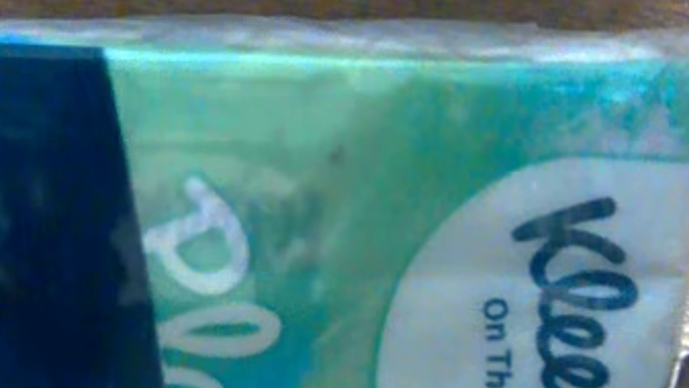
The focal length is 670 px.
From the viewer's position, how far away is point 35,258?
6.9cm

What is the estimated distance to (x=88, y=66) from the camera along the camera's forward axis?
65mm

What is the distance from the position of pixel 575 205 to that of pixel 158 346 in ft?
0.15

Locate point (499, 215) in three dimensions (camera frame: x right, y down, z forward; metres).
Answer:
(0.016, 0.002, 0.069)

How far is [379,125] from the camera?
0.07 metres

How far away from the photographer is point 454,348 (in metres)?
0.07

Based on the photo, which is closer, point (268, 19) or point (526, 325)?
point (526, 325)

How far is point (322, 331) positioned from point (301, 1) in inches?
2.14

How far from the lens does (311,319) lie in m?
0.07

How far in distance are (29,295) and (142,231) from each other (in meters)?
0.01

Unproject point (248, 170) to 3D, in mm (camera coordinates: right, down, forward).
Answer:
(-10, -2, 67)

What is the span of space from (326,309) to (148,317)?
0.061 ft

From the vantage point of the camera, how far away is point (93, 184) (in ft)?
0.22

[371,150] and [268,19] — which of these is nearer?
[371,150]

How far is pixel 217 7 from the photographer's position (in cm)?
10.3

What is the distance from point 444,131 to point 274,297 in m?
0.03

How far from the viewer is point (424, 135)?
6.7 cm

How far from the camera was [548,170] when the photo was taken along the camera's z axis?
0.07 metres

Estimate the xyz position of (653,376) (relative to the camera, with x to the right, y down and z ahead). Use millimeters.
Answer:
(34, 20, 75)

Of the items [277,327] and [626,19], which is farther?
[626,19]
